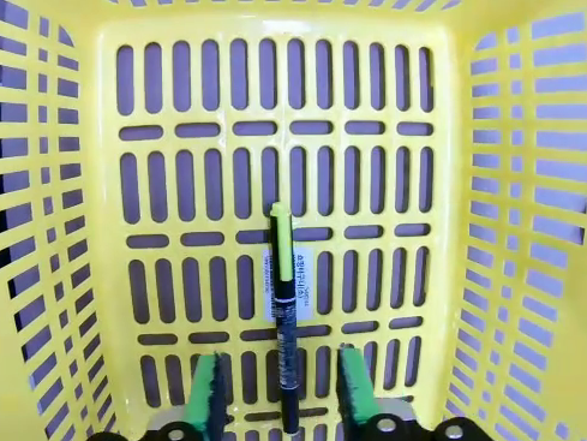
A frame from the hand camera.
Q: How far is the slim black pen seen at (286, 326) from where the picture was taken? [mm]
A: Looks like 208 mm.
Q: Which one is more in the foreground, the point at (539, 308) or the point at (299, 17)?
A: The point at (539, 308) is nearer.
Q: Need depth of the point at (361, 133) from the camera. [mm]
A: Looks like 216 mm.
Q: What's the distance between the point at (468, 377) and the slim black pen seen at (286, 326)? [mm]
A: It comes to 109 mm.
